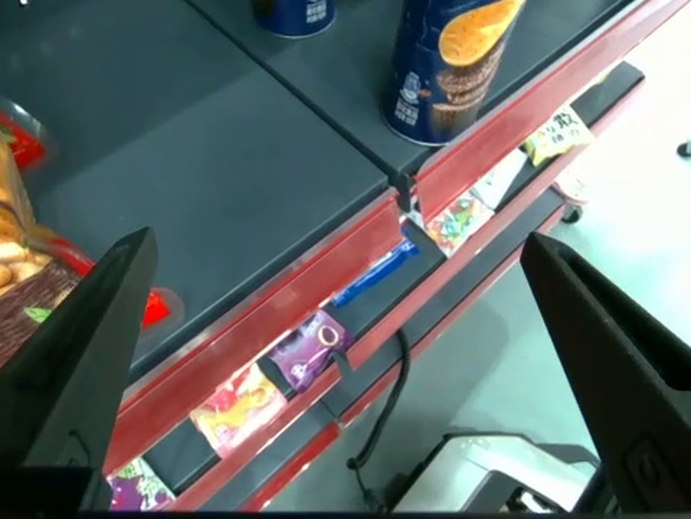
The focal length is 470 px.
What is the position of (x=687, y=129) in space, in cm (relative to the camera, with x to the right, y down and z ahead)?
(111.4, -42.7, 164.9)

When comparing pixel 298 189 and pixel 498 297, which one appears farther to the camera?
pixel 498 297

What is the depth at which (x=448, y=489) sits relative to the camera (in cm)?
89.4

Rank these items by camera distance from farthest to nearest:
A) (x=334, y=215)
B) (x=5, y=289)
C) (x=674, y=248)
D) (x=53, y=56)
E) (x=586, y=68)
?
(x=674, y=248), (x=586, y=68), (x=53, y=56), (x=334, y=215), (x=5, y=289)

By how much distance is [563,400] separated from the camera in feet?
4.116

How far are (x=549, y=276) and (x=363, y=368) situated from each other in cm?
99.5

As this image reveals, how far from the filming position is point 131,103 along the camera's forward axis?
12.91 inches

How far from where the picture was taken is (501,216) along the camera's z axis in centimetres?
84.8

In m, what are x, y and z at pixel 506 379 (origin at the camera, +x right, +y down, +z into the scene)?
(0.409, 0.310, 1.249)

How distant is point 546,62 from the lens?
376 millimetres

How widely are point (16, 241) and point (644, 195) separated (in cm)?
169.4

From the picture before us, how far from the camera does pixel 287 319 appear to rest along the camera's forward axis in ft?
0.959

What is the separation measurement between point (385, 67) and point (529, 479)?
2.808ft

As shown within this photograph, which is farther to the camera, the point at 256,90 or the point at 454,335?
the point at 454,335

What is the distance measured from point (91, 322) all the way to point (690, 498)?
0.353 feet

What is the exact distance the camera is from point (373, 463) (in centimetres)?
109.3

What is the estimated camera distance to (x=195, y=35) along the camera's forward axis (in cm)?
36.4

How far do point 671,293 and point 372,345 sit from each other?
3.554ft

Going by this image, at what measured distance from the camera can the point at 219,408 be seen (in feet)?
2.022

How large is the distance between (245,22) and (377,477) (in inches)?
39.28

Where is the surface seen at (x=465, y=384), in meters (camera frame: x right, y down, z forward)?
(0.301, 0.316, 1.222)

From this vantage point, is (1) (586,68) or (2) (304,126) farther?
(1) (586,68)

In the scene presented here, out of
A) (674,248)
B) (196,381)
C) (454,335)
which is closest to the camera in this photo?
(196,381)
